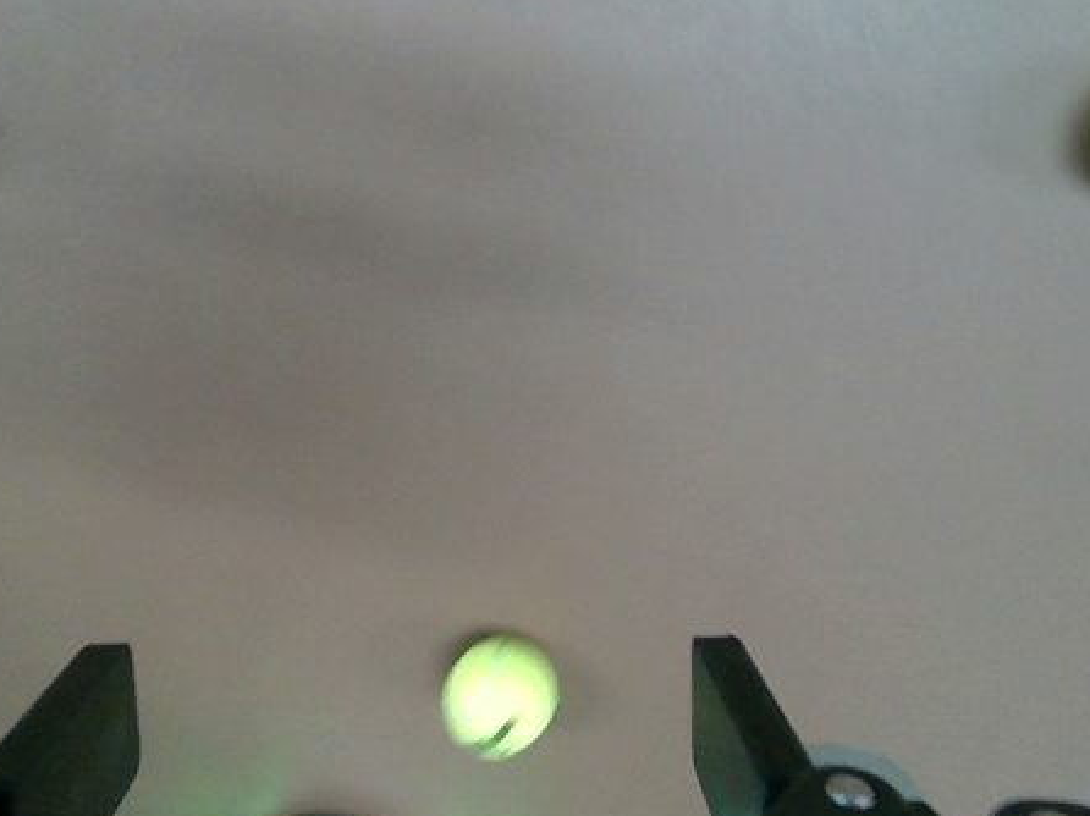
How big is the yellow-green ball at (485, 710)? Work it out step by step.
True span ≈ 7.7 cm
Edges: (455, 741), (543, 653)
Apparent span = √((543 − 455)² + (741 − 653)²) = 124 px
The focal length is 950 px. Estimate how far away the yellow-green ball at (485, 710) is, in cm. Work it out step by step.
Distance = focal length × true span / apparent span = 950 × 7.7 / 124 = 59.0 cm
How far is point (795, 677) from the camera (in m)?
0.608
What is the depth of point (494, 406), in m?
0.576
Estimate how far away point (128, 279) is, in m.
0.583
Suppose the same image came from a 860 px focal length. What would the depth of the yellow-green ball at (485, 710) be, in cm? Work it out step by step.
Distance = focal length × true span / apparent span = 860 × 7.7 / 124 = 53.4 cm
